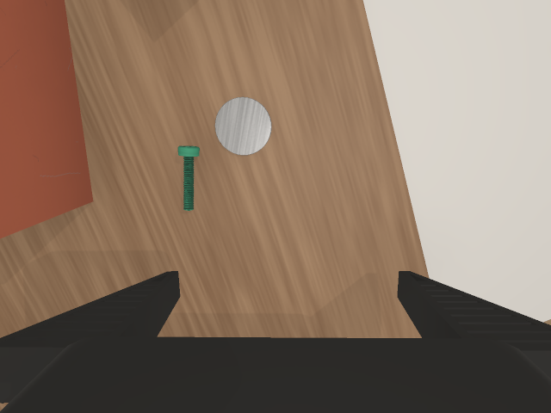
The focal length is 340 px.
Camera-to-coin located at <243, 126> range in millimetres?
about 153 millimetres
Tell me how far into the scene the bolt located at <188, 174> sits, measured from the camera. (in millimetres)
about 155 millimetres
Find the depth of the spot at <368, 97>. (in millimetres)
about 149 millimetres
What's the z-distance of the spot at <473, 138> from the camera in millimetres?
about 152 millimetres
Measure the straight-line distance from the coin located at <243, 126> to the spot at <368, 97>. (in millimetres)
about 57 millimetres
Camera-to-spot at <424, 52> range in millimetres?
about 144 millimetres
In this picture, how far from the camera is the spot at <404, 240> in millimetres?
about 164 millimetres
